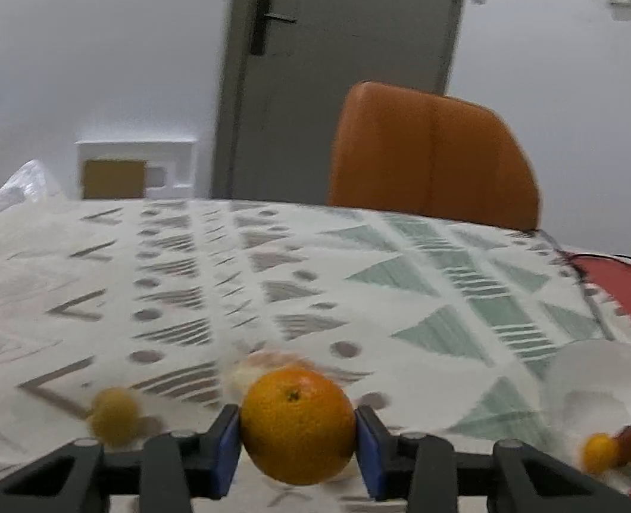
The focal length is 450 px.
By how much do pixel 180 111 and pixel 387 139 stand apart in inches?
40.50

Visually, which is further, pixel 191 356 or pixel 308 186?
pixel 308 186

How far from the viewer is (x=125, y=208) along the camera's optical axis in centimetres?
43.5

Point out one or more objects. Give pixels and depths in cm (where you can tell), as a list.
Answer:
- orange chair [430,150]: 81.4 cm
- glass plate [596,371]
- patterned tablecloth [185,294]: 30.6 cm
- small yellow fruit [116,413]: 17.8 cm

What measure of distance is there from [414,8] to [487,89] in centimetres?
44.0

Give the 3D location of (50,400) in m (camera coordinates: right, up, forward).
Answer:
(-0.136, -0.071, 0.189)

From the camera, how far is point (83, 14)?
4.079 ft

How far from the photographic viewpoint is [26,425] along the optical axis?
6.78 inches

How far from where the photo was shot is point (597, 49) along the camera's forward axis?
0.922m

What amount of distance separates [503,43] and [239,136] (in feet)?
3.346

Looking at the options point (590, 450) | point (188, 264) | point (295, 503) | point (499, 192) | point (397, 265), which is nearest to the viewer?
point (295, 503)

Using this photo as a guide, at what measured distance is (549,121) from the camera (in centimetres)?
114.4

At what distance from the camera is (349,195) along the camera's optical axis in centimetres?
68.3

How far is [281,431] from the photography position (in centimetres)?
12.0

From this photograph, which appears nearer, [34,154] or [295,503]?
[295,503]

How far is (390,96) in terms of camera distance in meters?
0.755

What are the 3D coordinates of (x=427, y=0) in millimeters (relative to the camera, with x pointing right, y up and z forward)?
(444, 1024, 1507)

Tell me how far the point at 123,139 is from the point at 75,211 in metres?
1.228
